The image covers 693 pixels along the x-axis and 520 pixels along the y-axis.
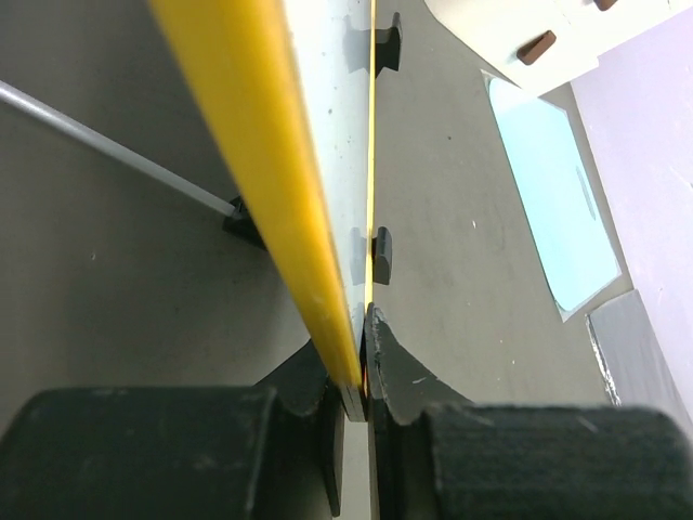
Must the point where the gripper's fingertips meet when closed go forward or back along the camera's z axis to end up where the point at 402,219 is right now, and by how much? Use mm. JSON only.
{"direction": "forward", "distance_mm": 107}

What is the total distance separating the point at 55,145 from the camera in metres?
0.129

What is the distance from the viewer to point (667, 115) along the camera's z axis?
686 millimetres

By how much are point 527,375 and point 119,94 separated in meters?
0.317

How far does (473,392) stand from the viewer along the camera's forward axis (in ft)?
0.866

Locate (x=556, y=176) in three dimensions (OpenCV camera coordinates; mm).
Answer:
(252, -105, 519)

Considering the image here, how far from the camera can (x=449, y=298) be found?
27.2cm

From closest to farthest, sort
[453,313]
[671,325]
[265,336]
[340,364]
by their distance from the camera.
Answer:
[340,364] → [265,336] → [453,313] → [671,325]

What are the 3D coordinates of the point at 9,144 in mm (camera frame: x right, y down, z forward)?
(-99, -33, 120)

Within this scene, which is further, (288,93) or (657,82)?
(657,82)

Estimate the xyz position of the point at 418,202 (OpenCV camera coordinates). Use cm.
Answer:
(4.3, -3.8, 27.5)

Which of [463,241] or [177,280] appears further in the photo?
[463,241]

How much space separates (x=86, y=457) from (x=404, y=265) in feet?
0.724

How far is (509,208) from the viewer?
0.384m

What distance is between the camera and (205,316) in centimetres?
15.0

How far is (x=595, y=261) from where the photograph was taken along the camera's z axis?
0.544 meters

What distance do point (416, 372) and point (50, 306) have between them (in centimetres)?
10.3

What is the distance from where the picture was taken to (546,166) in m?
0.498

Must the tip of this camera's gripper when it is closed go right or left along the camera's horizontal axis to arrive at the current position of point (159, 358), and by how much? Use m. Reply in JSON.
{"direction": "left", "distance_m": 0.063}

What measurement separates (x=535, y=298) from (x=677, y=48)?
60.6 cm

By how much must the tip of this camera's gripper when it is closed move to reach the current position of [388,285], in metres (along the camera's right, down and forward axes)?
(0.019, -0.006, 0.080)

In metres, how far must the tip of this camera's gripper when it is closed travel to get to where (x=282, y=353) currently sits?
0.040

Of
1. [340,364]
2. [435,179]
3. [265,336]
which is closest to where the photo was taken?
[340,364]

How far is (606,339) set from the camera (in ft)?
1.618

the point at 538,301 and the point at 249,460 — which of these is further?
the point at 538,301

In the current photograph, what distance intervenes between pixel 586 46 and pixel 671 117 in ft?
1.137

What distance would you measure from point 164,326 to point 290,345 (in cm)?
5.2
